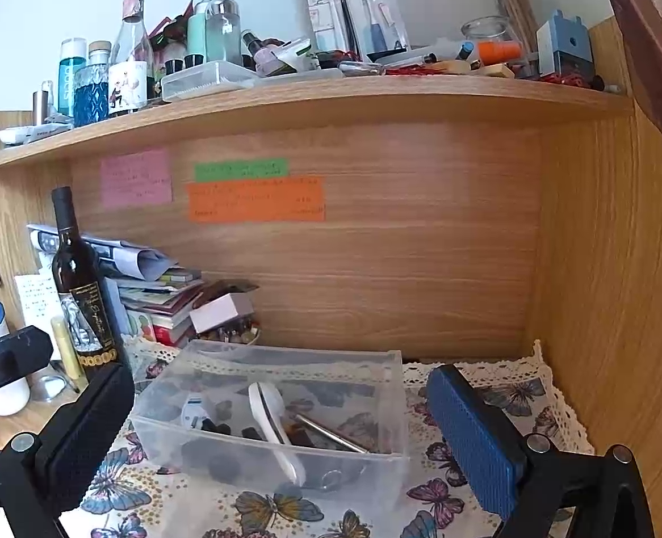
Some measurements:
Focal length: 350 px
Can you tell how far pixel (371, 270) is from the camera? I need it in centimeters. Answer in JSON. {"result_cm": 49.3}
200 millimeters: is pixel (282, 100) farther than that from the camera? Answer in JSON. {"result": true}
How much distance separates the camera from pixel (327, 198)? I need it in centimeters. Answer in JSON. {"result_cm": 47.1}
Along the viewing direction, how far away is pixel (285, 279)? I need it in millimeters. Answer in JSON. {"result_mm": 513}
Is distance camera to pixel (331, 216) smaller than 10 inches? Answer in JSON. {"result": false}
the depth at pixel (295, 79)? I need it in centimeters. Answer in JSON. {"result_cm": 23.5}
